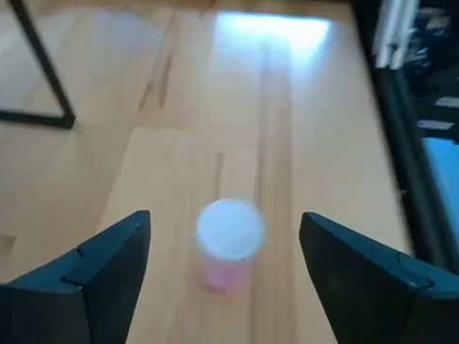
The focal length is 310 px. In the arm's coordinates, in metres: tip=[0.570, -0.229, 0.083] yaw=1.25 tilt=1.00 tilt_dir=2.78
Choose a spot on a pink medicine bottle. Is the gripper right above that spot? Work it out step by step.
Pink medicine bottle: at (226, 250)
Spot straight below the gripper: (221, 247)
Error right in the image ≈ 0.002 m
Error up in the image ≈ 0.000 m
Image right, in the arm's axes = (cos(yaw), sin(yaw)) = (cos(1.25), sin(1.25)) = (0.315, 0.949)
Image up, in the arm's axes = (-sin(yaw), cos(yaw)) = (-0.949, 0.315)
Move = error right · image right + error up · image up = 0.002 · (0.315, 0.949) + 0.000 · (-0.949, 0.315) = (0.001, 0.002) m
New position = tip + move = (0.570, -0.229) + (0.001, 0.002) = (0.571, -0.227) m
Distance to move = √(0.001² + 0.002²) = 0.002 m
Lined up (within 0.02 m)? 0.002 < 0.02, so yes
